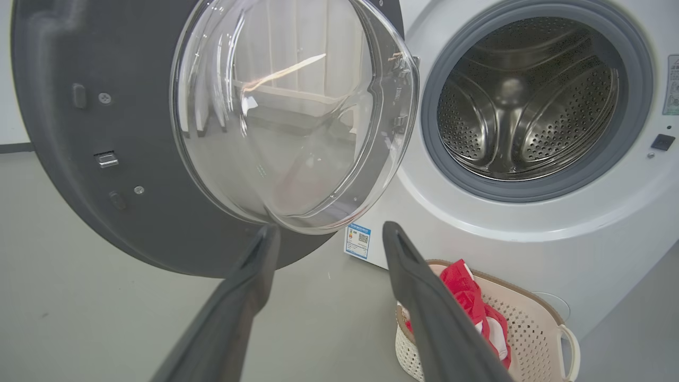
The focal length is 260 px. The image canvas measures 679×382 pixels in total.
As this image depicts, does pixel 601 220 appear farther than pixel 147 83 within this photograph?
Yes

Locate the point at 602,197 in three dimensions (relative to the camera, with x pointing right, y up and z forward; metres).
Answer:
(0.465, 0.012, 0.443)

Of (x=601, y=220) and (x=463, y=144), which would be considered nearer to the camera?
(x=601, y=220)

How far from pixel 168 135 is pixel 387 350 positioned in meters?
0.581

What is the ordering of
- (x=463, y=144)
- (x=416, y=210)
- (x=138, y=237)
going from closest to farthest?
(x=138, y=237) → (x=416, y=210) → (x=463, y=144)

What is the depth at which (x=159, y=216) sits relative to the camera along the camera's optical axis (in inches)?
9.68

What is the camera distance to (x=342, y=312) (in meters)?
0.651

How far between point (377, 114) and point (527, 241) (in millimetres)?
405

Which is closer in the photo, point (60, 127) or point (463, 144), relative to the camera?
point (60, 127)

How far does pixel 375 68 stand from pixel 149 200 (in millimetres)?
323

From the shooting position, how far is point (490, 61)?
717mm

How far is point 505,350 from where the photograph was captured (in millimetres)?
494

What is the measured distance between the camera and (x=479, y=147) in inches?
33.46

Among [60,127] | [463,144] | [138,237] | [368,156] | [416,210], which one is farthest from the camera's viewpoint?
[463,144]

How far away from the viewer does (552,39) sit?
2.040 ft

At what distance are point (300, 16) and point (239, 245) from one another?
0.266m

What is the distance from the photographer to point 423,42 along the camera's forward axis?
46.6 cm

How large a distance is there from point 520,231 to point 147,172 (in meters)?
0.635

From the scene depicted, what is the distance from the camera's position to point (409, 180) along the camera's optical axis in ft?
1.964

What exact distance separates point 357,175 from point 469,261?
36.3 cm

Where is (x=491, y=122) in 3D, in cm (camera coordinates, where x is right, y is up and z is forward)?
(46.9, 25.7, 80.0)

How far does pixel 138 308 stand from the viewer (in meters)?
0.610

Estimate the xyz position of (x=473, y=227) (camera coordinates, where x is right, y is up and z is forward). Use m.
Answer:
(0.294, -0.053, 0.572)
